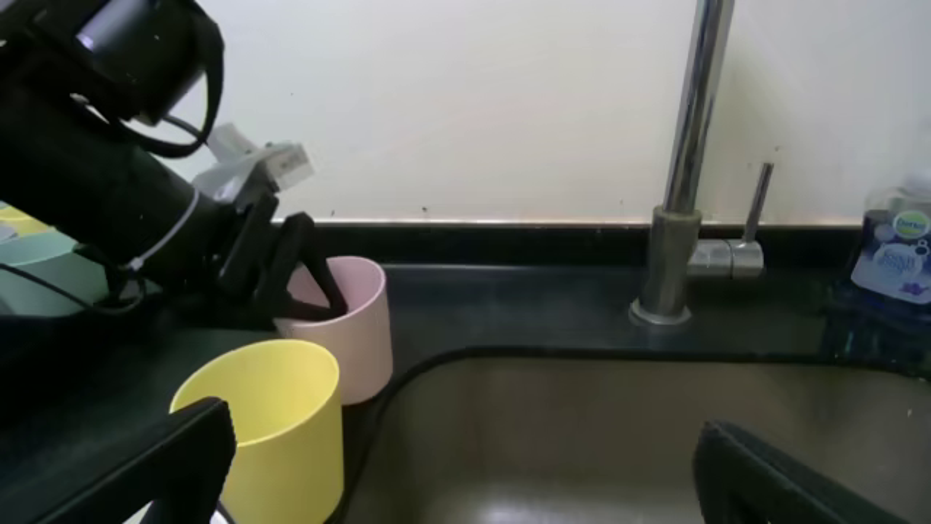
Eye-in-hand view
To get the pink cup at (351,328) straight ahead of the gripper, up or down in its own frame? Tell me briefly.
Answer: It's down.
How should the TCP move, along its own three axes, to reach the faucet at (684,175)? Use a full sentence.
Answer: It's 6.4 inches to the right, 1.4 inches down and 11.1 inches forward in the gripper's frame.
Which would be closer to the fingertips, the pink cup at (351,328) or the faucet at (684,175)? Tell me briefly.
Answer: Go with the pink cup.
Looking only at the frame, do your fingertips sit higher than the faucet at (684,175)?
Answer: No.
